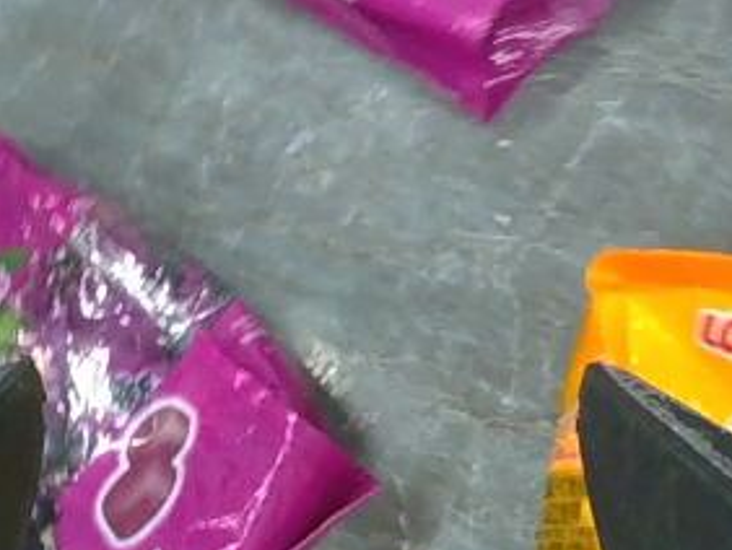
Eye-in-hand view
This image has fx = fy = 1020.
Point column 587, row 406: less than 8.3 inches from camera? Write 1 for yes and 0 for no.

1

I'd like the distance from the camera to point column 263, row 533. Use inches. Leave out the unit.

9.5

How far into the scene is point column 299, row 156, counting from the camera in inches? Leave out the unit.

13.3

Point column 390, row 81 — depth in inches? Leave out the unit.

13.4

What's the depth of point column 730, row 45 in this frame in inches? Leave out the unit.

12.9

